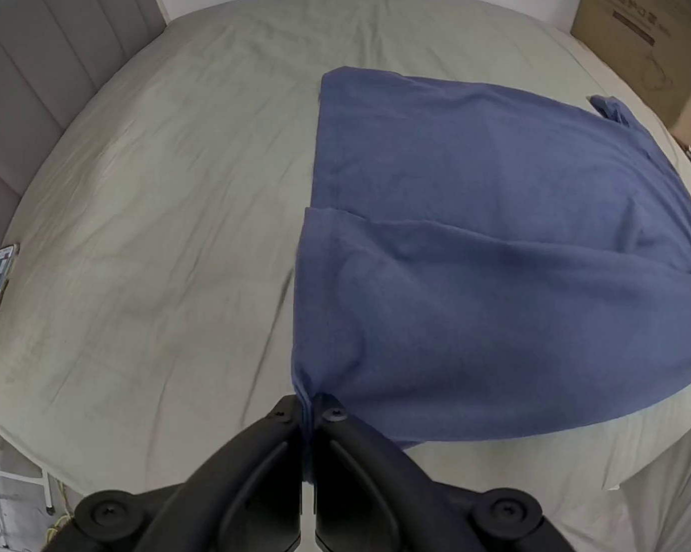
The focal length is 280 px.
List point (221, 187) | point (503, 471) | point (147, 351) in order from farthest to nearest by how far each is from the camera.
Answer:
point (221, 187), point (147, 351), point (503, 471)

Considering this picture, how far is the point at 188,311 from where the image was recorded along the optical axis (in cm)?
16.5

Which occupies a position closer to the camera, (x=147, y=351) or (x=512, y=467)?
(x=512, y=467)

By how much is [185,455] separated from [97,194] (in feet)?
0.915

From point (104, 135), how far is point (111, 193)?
158mm

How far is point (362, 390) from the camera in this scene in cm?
13.7

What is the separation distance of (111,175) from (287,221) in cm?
23.0

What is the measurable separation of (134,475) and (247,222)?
0.639 ft

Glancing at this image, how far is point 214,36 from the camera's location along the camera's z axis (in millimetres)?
386

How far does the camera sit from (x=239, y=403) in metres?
0.142

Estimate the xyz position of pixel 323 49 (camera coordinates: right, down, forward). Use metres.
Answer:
(-0.019, -0.318, 0.317)

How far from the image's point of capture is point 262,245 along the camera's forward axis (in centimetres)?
18.6

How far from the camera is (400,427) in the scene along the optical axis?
0.131 metres

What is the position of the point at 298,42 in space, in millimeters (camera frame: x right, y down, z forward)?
(-58, -357, 334)

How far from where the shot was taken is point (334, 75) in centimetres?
27.2

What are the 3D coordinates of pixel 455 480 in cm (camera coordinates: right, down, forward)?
(6.4, 11.0, 12.3)

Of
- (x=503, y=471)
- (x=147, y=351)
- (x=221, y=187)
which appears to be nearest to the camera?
(x=503, y=471)

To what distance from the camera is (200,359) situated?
152 mm

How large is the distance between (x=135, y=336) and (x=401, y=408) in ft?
0.580

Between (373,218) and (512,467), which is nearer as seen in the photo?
(512,467)

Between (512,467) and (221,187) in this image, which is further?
(221,187)

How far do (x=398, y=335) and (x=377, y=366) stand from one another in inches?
0.80

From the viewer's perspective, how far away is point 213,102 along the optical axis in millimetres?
268
